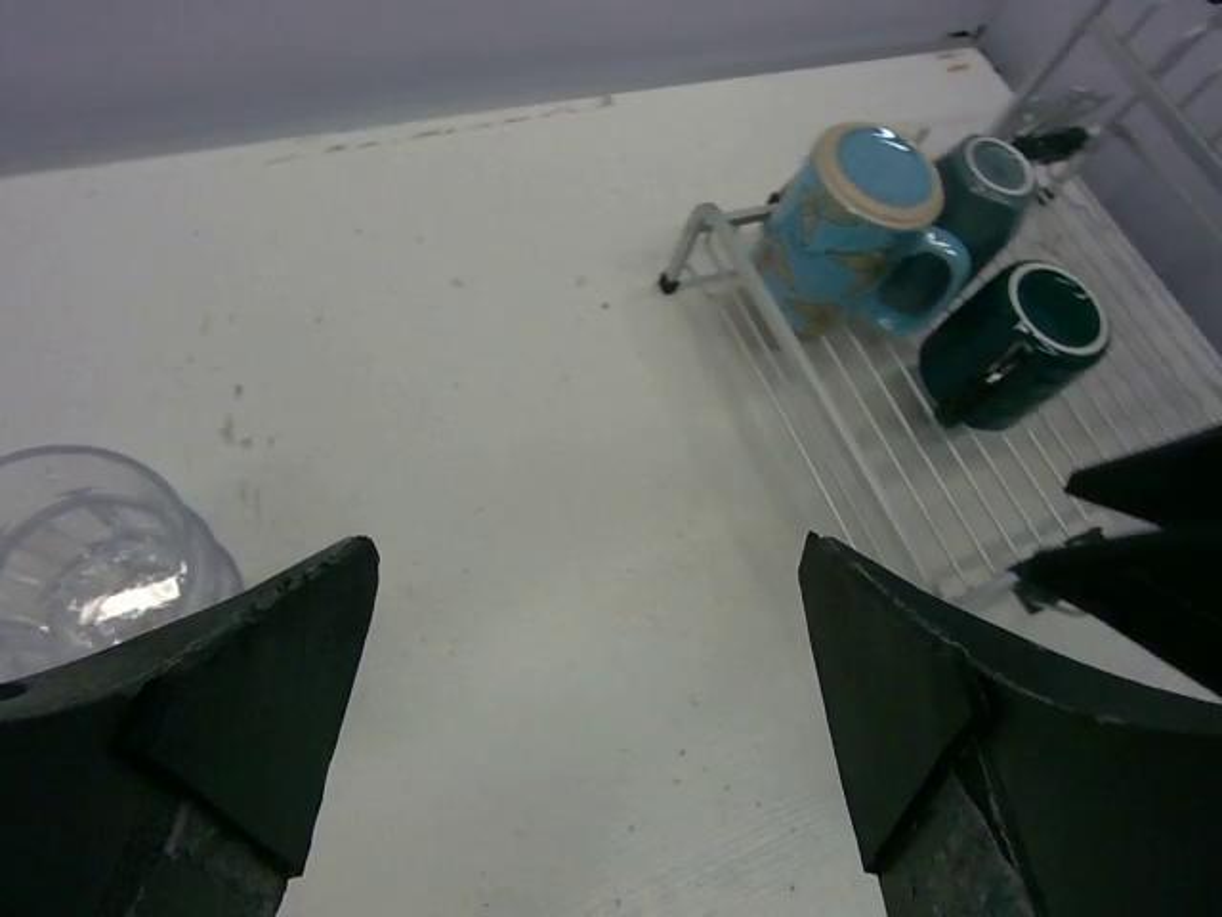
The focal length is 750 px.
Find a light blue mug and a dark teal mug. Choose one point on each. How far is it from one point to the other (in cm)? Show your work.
Light blue mug: at (850, 247), depth ≈ 44.0 cm
Dark teal mug: at (1028, 333), depth ≈ 44.6 cm
Offset in the image plane ≈ 12.0 cm
Depth offset = 44.6 - 44.0 = 0.6 cm
Total distance = √(offset in the image plane² + depth offset²) = √(12.0² + 0.6²) = 12.0 cm
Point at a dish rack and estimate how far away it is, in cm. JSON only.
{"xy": [948, 507], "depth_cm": 53.9}
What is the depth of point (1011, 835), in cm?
7.2
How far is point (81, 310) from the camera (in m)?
0.470
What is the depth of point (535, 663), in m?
0.437
